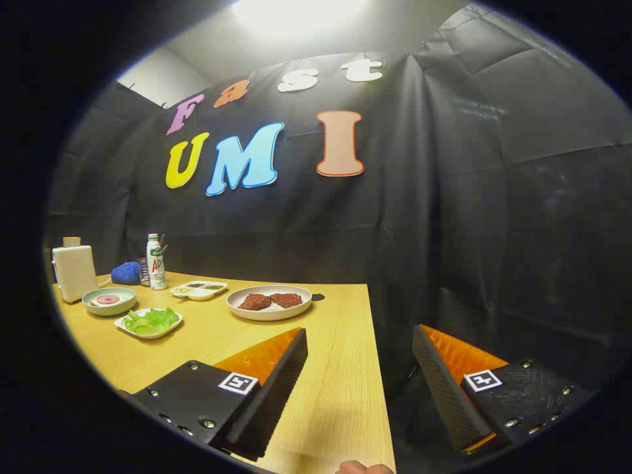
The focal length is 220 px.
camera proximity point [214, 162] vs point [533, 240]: point [533, 240]
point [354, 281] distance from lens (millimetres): 636
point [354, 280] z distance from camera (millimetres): 636
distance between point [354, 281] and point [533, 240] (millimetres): 563
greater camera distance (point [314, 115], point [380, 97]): point [314, 115]
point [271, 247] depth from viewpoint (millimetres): 723
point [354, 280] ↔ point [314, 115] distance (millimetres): 672
